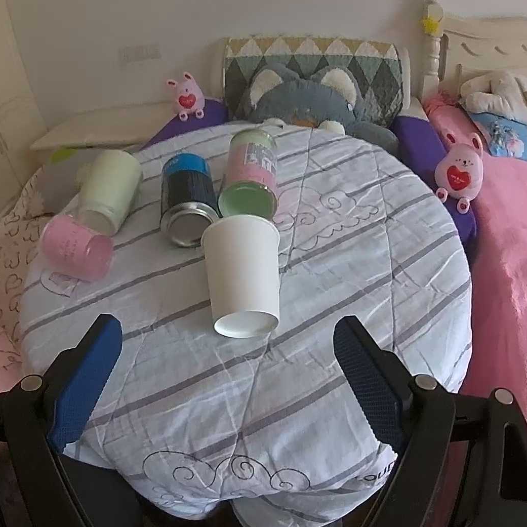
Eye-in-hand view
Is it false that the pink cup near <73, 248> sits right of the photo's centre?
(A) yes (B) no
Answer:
(A) yes
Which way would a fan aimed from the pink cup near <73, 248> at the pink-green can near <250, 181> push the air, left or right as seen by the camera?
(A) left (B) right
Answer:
(B) right
